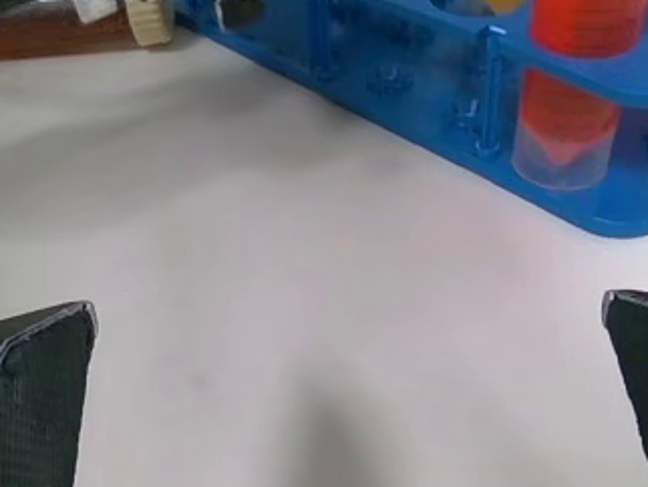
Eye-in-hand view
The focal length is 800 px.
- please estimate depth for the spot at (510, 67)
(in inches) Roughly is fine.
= 10
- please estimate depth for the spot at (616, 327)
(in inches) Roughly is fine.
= 4
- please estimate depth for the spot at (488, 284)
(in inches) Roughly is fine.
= 8
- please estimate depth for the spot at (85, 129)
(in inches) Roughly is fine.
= 11
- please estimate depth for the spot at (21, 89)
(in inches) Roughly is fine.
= 12
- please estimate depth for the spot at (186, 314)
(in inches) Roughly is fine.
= 8
